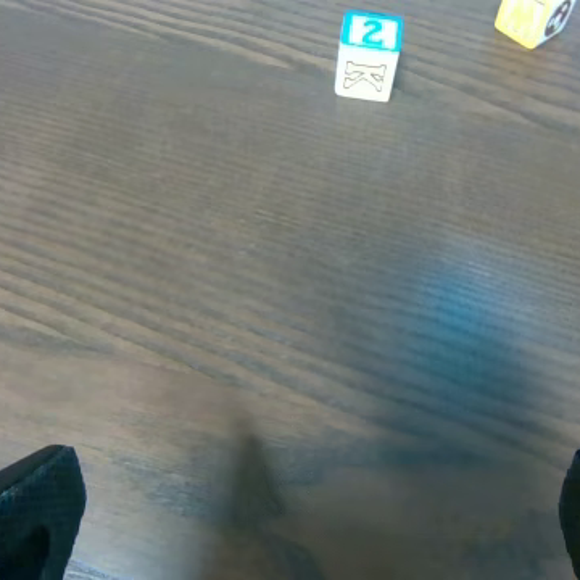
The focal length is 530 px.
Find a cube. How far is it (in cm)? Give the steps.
Pixel: (372, 31)
Endpoints: (338, 52), (397, 60)
Size in pixels = √((397 − 338)² + (60 − 52)²) = 60 px
True size ≈ 2.9 cm
Depth = focal length × true size / size in pixels = 530 × 2.9 / 60 = 25.6 cm
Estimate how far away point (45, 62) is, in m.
0.28
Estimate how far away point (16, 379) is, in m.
0.19
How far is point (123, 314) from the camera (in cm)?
20.5
